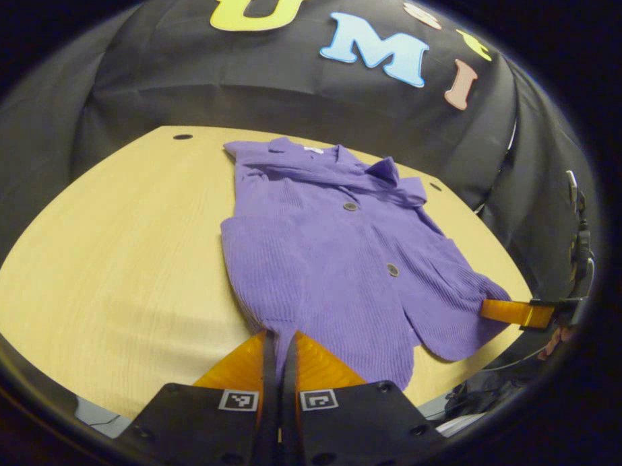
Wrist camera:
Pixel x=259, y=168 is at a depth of 35 centimeters.
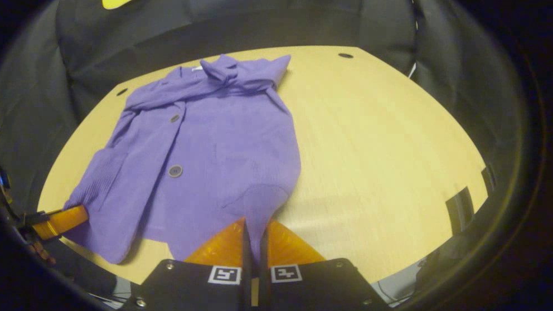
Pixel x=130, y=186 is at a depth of 19 centimeters.
